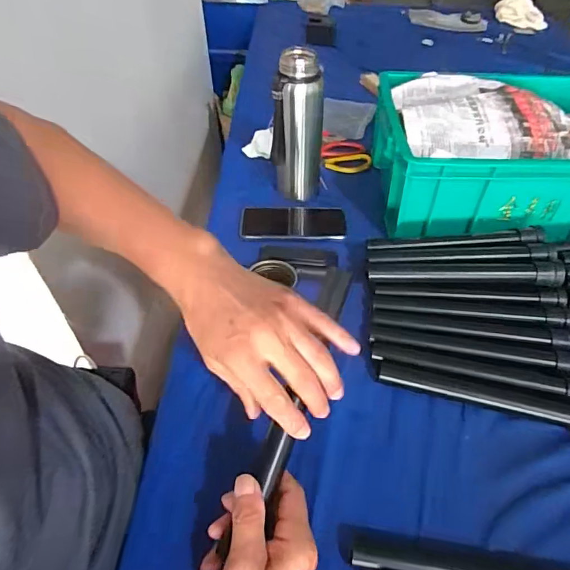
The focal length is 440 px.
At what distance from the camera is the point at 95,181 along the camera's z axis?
381 millimetres

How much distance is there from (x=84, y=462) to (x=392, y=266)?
406 millimetres

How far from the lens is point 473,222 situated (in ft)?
2.073

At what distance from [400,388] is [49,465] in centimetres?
34.0

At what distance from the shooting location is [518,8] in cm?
140.7

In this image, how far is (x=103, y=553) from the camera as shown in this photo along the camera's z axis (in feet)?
1.223

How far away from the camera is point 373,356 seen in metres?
0.503

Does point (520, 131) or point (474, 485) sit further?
point (520, 131)

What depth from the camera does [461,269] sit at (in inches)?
21.97

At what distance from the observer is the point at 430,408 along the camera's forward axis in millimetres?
461

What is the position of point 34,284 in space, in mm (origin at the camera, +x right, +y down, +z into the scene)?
(-349, 2, 648)

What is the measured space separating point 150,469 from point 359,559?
0.230 m

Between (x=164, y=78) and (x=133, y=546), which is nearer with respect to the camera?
(x=133, y=546)

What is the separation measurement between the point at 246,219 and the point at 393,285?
27.5cm

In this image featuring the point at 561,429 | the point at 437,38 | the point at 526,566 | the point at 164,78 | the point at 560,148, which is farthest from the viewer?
the point at 437,38

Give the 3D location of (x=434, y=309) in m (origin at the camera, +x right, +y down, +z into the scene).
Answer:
(0.192, 0.032, 0.545)

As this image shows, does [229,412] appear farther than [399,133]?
No

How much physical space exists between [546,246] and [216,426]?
1.576ft

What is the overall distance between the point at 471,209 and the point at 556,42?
1058mm

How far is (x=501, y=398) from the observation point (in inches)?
17.77

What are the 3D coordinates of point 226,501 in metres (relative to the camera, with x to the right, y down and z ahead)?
(-0.045, 0.178, 0.355)

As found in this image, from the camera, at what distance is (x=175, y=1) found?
897 millimetres

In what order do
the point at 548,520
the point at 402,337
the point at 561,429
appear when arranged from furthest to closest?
the point at 402,337, the point at 561,429, the point at 548,520
